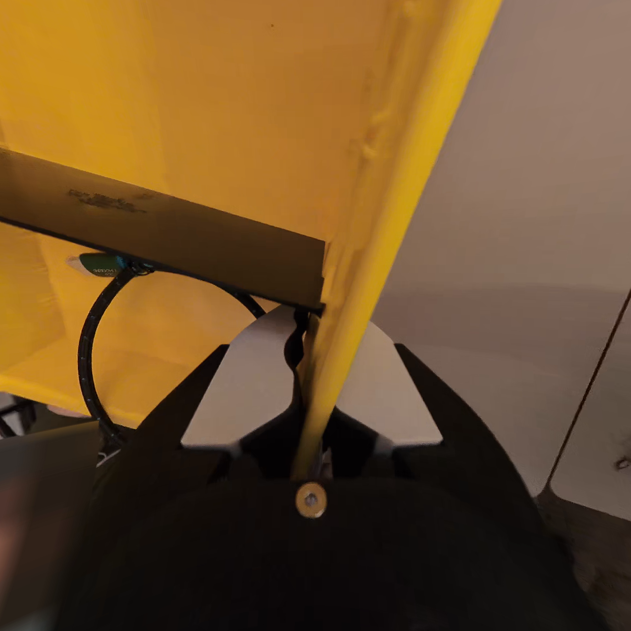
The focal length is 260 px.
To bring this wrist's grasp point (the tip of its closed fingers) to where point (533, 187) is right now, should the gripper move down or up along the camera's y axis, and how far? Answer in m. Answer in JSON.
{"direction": "up", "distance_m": 0.128}

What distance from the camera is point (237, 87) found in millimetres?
115

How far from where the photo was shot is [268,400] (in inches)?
2.94

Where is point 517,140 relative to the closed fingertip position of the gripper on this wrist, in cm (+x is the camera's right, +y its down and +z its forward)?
(21.0, -17.4, 12.8)

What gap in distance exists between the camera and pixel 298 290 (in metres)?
0.093

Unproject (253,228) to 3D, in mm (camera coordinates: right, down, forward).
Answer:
(-32, -44, 135)

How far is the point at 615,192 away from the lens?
25.9cm

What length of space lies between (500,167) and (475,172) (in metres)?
0.023

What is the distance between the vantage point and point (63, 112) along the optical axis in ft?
0.427

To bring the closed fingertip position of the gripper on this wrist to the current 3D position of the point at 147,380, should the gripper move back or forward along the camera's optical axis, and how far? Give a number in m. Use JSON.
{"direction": "forward", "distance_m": 0.046}

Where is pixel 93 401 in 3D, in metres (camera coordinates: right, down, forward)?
(-0.137, 0.053, 0.163)

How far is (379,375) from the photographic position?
0.272 feet

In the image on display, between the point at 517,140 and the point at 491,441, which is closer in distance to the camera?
the point at 491,441

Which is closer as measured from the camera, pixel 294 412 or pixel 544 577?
pixel 544 577

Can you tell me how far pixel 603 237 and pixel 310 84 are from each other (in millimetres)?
336

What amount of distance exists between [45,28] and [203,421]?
0.589ft

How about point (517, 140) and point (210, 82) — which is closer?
point (210, 82)

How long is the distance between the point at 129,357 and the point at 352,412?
0.199 m

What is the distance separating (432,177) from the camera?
30.7 cm

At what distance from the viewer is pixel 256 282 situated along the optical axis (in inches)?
3.59

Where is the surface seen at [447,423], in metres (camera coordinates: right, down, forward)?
(0.034, 0.028, 0.068)

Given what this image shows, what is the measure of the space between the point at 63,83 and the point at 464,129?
1.101ft

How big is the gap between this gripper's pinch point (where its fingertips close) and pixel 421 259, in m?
0.240

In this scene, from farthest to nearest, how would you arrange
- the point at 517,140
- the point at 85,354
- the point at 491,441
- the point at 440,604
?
the point at 517,140
the point at 85,354
the point at 491,441
the point at 440,604

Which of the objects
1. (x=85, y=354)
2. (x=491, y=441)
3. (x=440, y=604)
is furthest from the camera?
(x=85, y=354)

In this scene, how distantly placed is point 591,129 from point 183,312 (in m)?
0.403

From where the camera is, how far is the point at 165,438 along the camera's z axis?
6.5 centimetres
